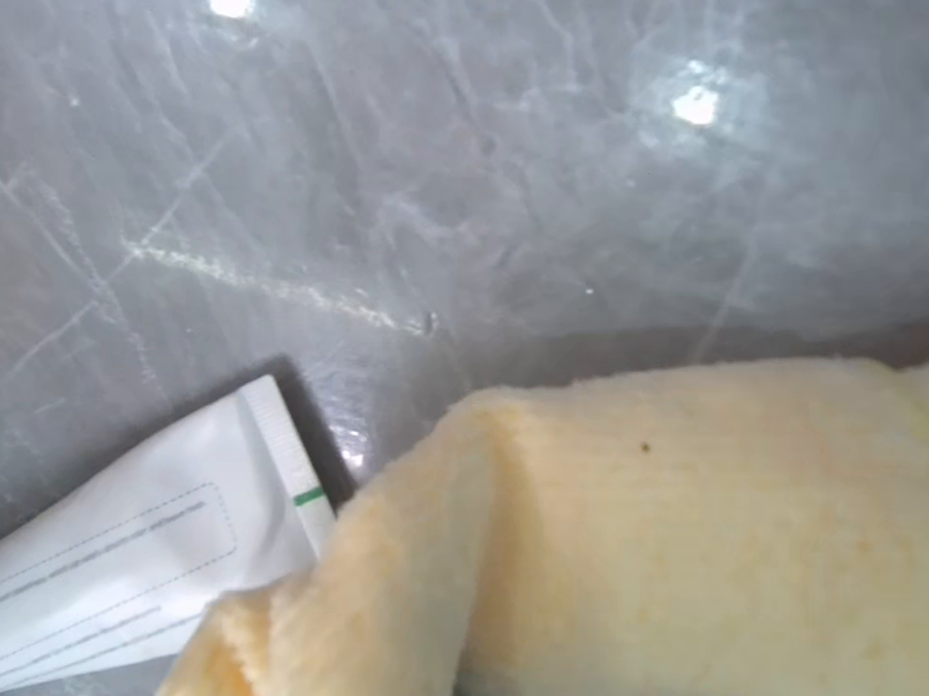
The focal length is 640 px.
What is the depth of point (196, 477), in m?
0.131
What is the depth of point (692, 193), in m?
0.107
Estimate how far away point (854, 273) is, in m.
0.105
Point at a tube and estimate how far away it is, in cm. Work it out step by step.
Position in the image: (204, 515)
Edges: (0, 542), (85, 673)
Span in the image = √((85 - 0)² + (673 - 542)²) = 156 px
True span ≈ 3.3 cm
Distance = focal length · true span / span in the image = 640 · 3.3 / 156 = 13.5 cm
